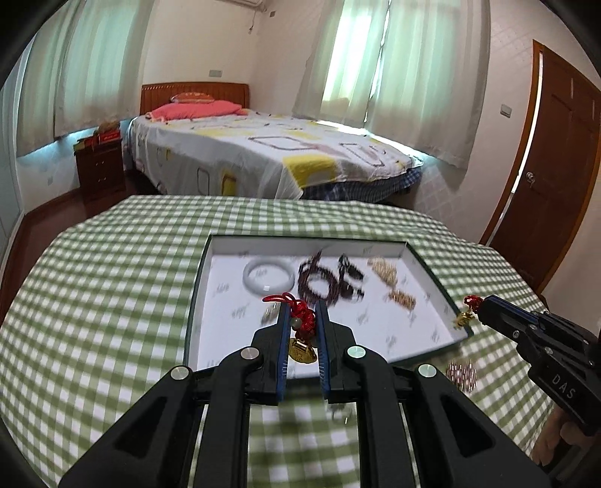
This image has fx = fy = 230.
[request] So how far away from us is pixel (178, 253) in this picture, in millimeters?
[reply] Measured from the camera, pixel (178, 253) is 315 mm away.
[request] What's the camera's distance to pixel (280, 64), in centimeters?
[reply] The distance between the lens and pixel (280, 64) is 191.7 cm.
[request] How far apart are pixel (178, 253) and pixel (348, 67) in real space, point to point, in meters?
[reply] The vector from pixel (178, 253) to pixel (348, 67) has a length of 2.020 m.
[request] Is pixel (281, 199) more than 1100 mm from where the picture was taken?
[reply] Nope.
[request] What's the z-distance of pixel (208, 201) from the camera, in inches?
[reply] The camera is separated from pixel (208, 201) by 19.6 in.
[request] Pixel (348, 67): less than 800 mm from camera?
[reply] Nope.
